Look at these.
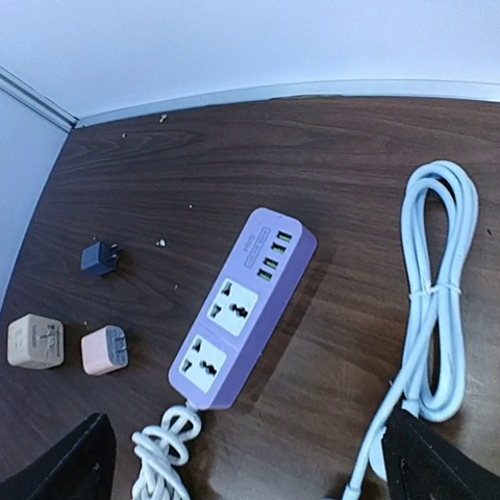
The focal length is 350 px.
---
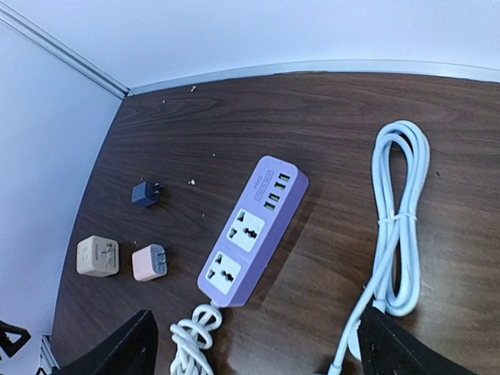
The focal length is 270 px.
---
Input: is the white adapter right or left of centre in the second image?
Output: Left.
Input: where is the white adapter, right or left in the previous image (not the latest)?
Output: Left.
